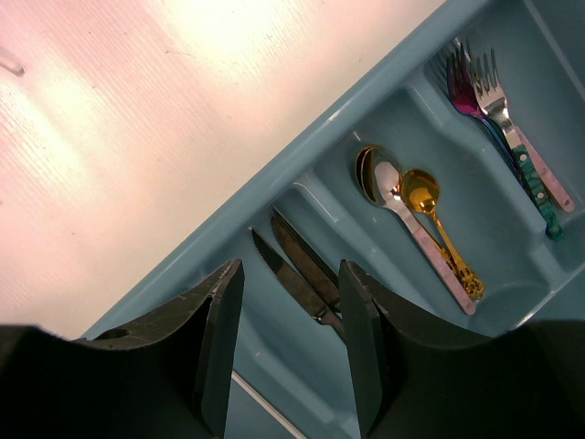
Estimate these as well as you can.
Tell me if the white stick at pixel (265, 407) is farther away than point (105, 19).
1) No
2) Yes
2
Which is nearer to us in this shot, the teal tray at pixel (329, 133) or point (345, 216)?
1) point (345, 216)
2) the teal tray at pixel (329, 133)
2
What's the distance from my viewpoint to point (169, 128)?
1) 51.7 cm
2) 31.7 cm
2
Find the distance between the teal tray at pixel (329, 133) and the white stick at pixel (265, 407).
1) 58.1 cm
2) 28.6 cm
2
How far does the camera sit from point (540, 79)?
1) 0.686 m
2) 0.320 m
2
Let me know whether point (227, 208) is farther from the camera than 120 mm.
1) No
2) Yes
2
